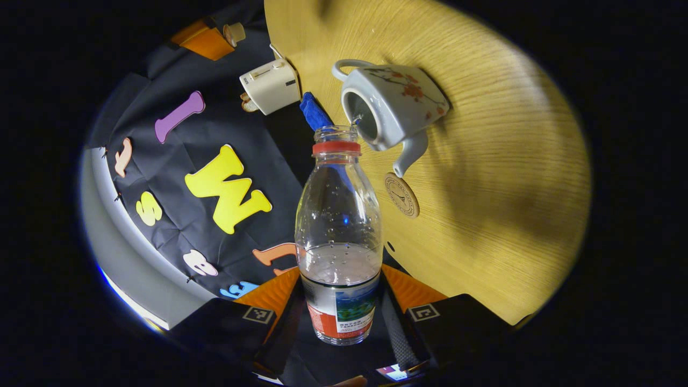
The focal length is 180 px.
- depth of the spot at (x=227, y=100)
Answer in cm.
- The depth is 43.5 cm.
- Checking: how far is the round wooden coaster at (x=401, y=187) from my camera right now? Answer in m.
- Roughly 0.347 m from the viewpoint.
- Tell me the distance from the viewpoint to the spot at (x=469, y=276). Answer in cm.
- That's 24.6 cm.
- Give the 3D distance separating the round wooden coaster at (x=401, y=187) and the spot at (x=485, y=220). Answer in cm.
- Best guess: 20.1 cm.
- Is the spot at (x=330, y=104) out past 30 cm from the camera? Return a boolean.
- True
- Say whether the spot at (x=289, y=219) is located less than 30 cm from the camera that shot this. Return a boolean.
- False
